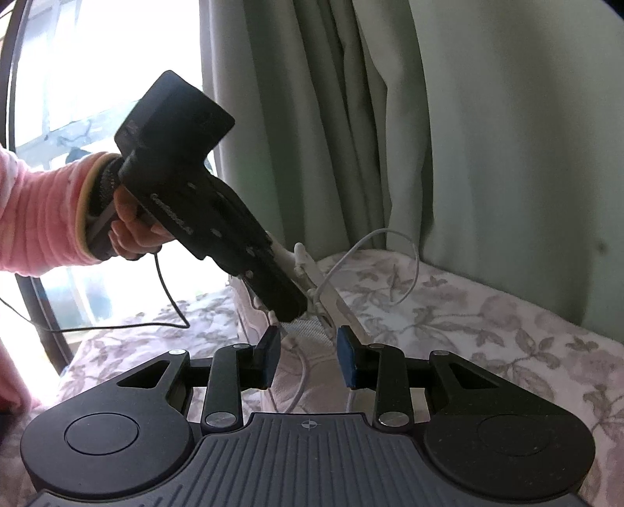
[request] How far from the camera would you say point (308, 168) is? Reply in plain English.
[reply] Looks like 19.5 inches.
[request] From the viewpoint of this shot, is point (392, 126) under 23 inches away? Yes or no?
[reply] yes
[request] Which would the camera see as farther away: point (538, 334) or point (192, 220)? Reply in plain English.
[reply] Point (538, 334) sits farther back.
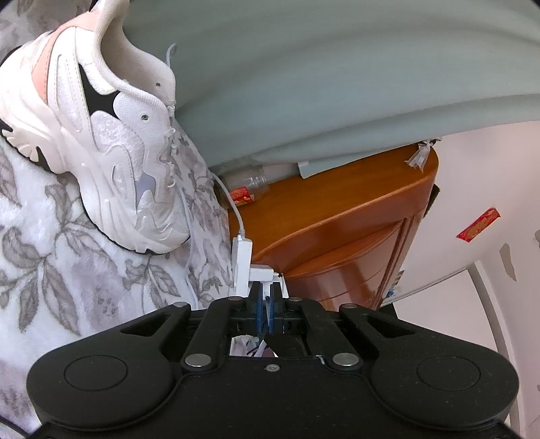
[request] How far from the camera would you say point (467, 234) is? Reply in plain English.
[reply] Looks like 51.5 inches.
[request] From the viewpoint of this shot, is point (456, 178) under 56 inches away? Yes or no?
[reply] yes
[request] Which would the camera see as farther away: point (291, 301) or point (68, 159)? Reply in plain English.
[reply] Point (68, 159) sits farther back.
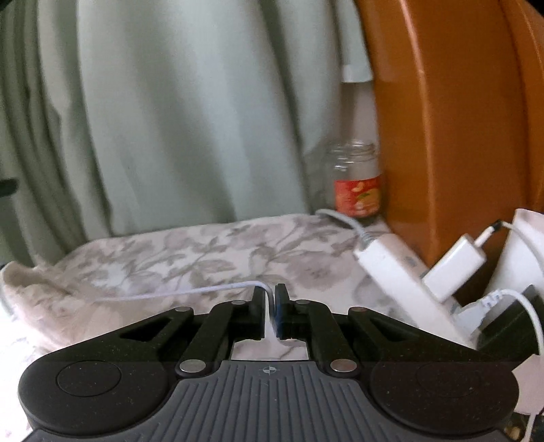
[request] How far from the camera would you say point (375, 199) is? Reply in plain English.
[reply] Looks like 12.4 inches.
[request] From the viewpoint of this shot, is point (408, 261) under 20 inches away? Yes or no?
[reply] yes
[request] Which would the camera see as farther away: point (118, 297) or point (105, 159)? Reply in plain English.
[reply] Point (105, 159) sits farther back.
